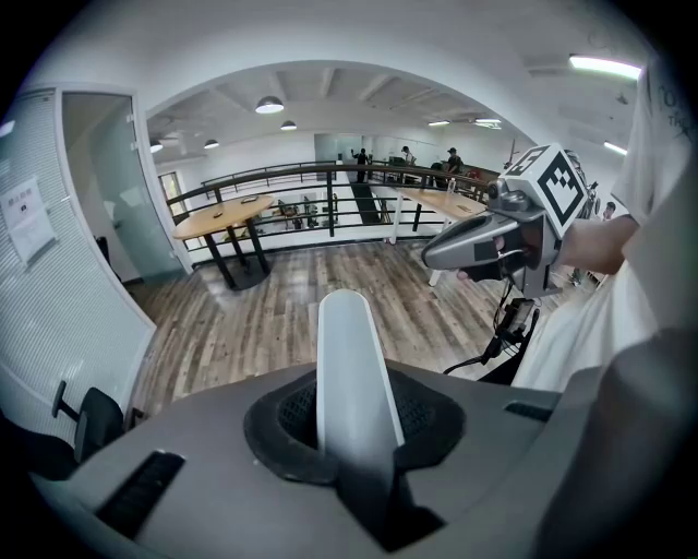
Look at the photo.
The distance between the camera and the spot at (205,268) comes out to 6 ft.
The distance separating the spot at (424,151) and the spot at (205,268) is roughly 28 ft.
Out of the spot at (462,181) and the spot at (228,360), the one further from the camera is the spot at (462,181).
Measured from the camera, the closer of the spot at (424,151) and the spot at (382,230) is the spot at (382,230).
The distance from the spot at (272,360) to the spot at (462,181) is 10 ft.
